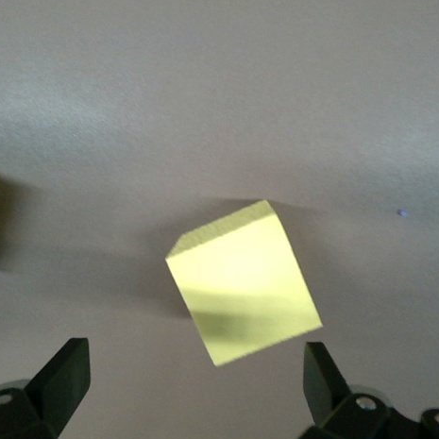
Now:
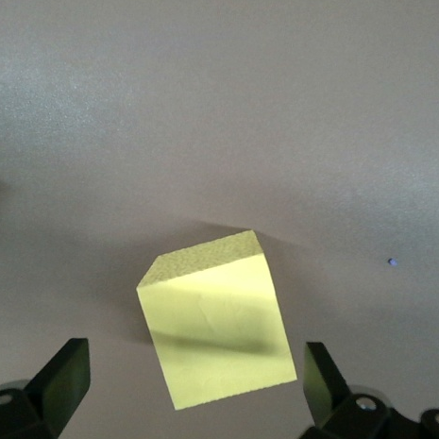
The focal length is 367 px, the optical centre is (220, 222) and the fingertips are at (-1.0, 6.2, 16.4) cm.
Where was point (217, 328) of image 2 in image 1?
[242, 288]
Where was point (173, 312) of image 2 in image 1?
[201, 276]
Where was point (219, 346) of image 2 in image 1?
[246, 304]
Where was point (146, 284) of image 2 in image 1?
[174, 255]
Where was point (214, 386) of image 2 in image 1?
[248, 341]
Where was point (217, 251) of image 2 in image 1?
[234, 220]
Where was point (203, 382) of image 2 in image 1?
[237, 338]
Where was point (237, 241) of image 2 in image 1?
[252, 210]
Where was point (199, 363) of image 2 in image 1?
[231, 321]
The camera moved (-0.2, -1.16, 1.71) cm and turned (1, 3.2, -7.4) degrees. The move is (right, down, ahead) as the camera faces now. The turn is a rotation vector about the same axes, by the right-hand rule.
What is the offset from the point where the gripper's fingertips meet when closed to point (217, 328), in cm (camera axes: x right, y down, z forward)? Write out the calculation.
Match in image 1: (242, 288)
Lens distortion: small
Without the rotation = (242, 288) rotated by (-1, -3.2, 7.4) degrees = (212, 296)
Disparity in y = 296 - 328 = -32 px
Pixels from centre = 296 - 222 = 74 px
Depth = (focal length * move down - pixels from centre * move ahead) / disparity = (367 * (-1.16) - 74 * 1.71) / (-32) = (-425.72 - 126.54) / (-32) = -552.26 / (-32) = 17.3 cm
Right of the camera = (x - centre x) * depth / focal length = (217 - 220) * 17.3 / 367 = -0.1 cm
Down from the camera = (y - centre y) * depth / focal length = (328 - 222) * 17.3 / 367 = 5.0 cm
Offset = (right, down, depth) - fingertips = (-0.1, 5.0, 17.3) - (-1.0, 6.2, 16.4) = (0.9, -1.2, 0.9) cm
Between the fingers? maybe
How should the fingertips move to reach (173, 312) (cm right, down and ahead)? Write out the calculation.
Match in image 1: (201, 276)
Lens distortion: small
Without the rotation = (201, 276) rotated by (-1, -3.2, 7.4) degrees = (173, 279)
Disparity in y = 279 - 312 = -33 px
Pixels from centre = 279 - 222 = 57 px
Depth = (focal length * move down - pixels from centre * move ahead) / disparity = (367 * (-1.16) - 57 * 1.71) / (-33) = (-425.72 - 97.47) / (-33) = -523.19 / (-33) = 15.9 cm
Right of the camera = (x - centre x) * depth / focal length = (173 - 220) * 15.9 / 367 = -2.0 cm
Down from the camera = (y - centre y) * depth / focal length = (312 - 222) * 15.9 / 367 = 3.9 cm
Offset = (right, down, depth) - fingertips = (-2.0, 3.9, 15.9) - (-1.0, 6.2, 16.4) = (-1.0, -2.3, -0.5) cm
Between the fingers? no
